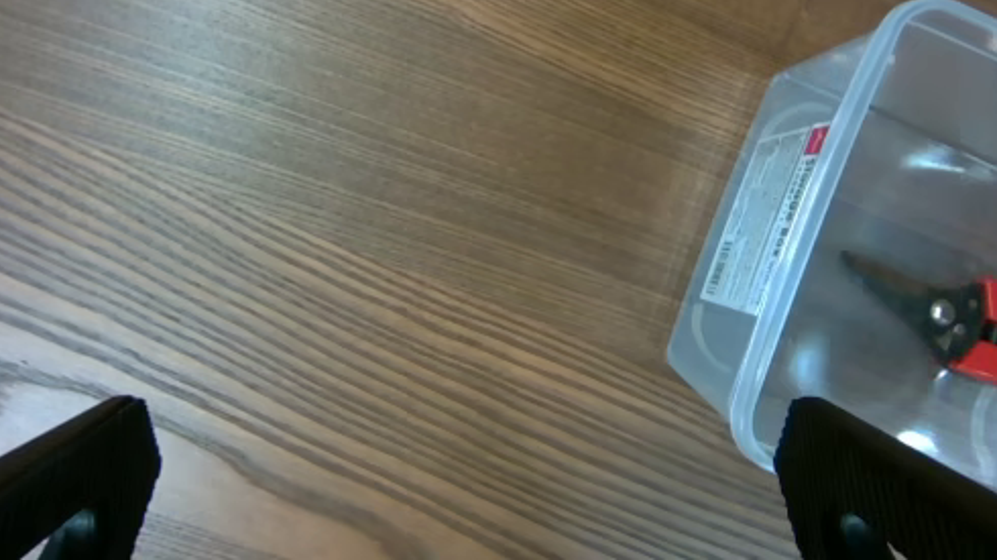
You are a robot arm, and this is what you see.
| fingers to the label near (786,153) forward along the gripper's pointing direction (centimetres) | 17.4 |
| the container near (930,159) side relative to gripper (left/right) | right |
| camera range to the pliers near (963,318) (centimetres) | 32.8 |
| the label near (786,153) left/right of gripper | right |
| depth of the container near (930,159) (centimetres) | 34.2 |
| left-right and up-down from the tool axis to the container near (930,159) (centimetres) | right by 24.0 / down by 6.1 |
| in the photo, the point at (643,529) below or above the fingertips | below |
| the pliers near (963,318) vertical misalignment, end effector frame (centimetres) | down by 12.7 |
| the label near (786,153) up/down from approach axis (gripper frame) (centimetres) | down by 2.9 |
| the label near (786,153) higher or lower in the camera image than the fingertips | higher |
